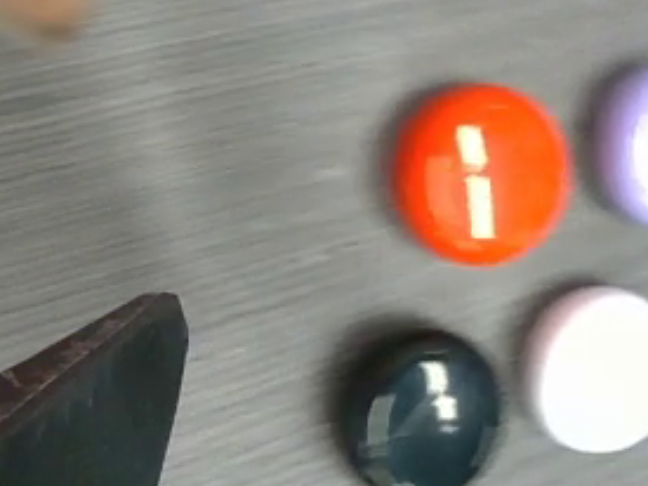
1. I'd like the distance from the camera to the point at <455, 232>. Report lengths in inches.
10in.
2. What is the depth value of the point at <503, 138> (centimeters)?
24cm.
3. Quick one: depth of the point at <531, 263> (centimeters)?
27cm.
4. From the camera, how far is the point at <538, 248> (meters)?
0.27m.
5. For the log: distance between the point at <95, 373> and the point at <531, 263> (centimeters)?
18cm.
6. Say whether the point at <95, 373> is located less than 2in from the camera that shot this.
No.
